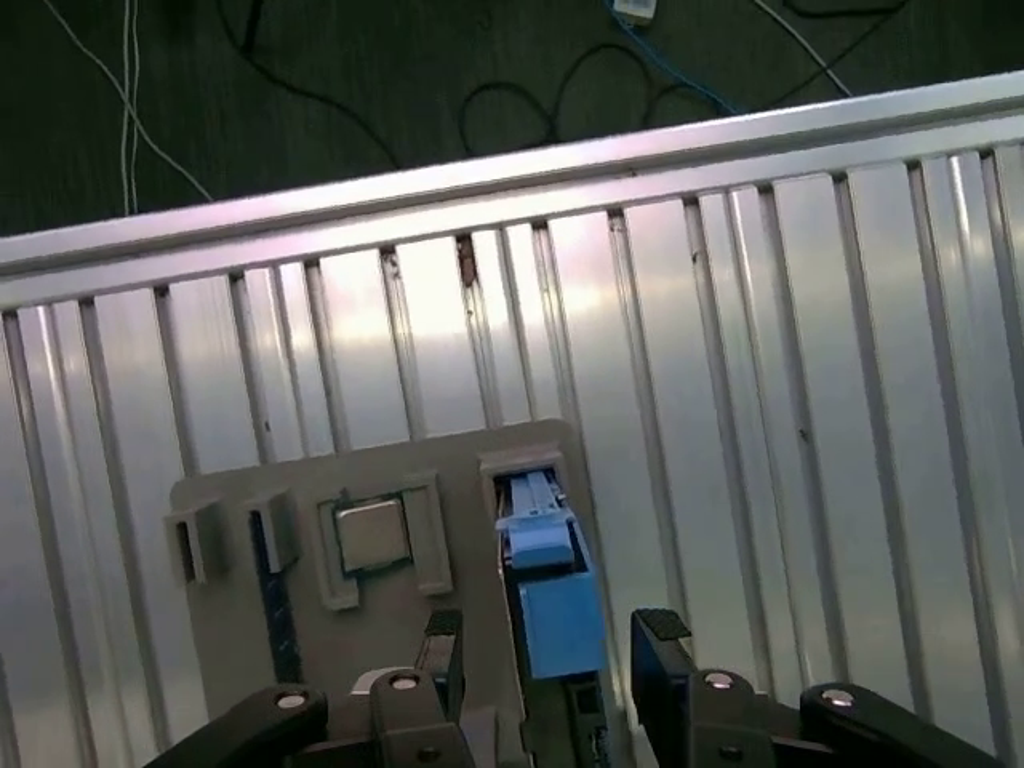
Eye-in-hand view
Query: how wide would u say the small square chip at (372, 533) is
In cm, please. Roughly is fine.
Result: Roughly 3 cm.
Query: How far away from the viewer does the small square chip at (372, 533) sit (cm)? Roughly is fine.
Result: It's 31 cm away.
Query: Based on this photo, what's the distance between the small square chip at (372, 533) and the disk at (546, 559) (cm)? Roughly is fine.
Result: They're about 17 cm apart.
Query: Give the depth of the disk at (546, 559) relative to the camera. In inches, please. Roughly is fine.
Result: About 7 in from the camera.
